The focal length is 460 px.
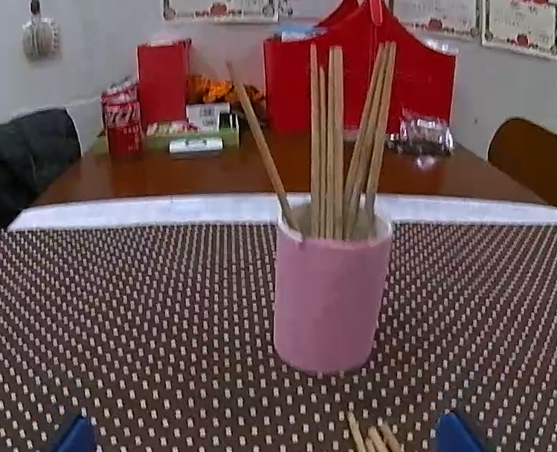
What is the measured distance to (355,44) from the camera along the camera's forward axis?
2.858 feet

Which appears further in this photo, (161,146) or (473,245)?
(161,146)

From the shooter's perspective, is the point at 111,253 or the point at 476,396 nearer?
the point at 476,396

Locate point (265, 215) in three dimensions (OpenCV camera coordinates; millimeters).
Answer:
(-16, -13, 565)

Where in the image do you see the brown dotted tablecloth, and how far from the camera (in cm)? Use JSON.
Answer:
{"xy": [149, 353], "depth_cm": 33.6}

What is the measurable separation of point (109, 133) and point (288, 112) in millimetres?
369

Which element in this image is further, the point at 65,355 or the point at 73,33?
the point at 73,33

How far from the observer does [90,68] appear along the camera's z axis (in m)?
1.019

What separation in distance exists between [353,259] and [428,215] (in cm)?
34.1

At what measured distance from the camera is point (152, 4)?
0.974 m

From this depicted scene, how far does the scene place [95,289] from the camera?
0.412 meters

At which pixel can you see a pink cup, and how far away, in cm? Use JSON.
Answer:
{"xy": [332, 297], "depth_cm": 29.4}

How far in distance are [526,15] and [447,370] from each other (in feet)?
3.802

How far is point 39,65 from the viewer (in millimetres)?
993

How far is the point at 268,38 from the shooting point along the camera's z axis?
959 millimetres

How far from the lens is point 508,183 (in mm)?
745

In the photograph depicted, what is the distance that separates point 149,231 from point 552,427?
45.7 centimetres

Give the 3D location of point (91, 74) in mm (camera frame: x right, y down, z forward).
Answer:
(-452, -387, 1025)

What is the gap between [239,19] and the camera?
3.337ft
